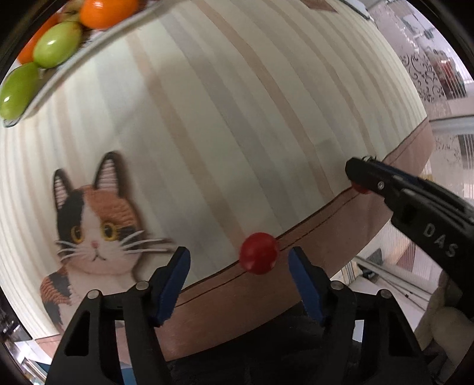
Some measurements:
1. Which way, left or right in the camera view, would the calico cat at <101, 241> need to slide to close the horizontal gap with the small red cherry tomato at <259, 250>?
Right.
2. If your gaze crosses the photo side to side and lands on the small red cherry tomato at <259, 250> earlier than the calico cat at <101, 241>, which edge is it heading toward, left or right?
Left.
